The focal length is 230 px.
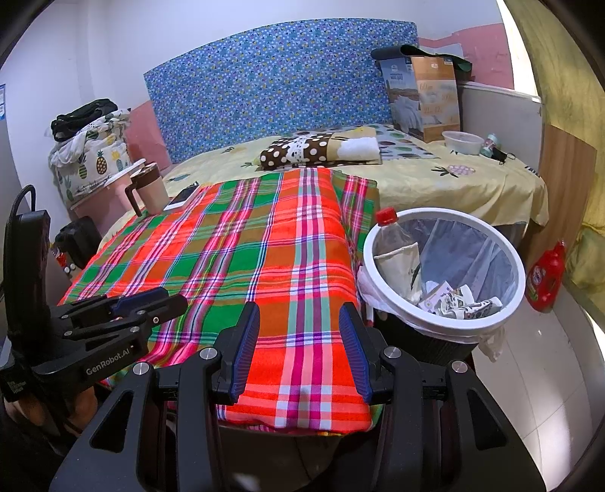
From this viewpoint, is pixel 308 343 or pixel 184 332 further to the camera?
pixel 184 332

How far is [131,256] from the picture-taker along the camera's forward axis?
405 mm

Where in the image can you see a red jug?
(546, 276)

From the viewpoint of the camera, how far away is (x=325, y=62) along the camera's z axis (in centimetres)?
111.2

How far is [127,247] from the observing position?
1.447 feet

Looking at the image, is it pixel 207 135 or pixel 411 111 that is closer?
pixel 411 111

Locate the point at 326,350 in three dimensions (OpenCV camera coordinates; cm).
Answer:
(2.8, 8.8, 19.5)

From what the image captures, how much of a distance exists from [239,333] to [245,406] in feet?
0.362

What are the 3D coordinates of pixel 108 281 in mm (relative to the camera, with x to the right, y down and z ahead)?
(-372, 59, 351)

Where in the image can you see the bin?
(517, 295)

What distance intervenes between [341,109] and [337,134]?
0.655m

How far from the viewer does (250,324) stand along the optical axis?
10.0cm

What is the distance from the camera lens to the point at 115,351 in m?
0.091

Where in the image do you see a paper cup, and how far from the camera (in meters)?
(401, 264), 0.268 meters

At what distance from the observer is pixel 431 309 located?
0.262 meters

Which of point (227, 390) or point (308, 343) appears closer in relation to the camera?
point (227, 390)

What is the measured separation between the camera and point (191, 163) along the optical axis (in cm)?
134.0

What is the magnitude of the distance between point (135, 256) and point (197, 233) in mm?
153

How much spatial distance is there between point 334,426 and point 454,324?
0.477ft

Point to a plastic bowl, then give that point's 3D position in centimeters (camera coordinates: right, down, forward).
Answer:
(461, 142), at (77.7, -51.2, 79.5)

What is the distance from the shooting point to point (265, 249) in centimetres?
33.6
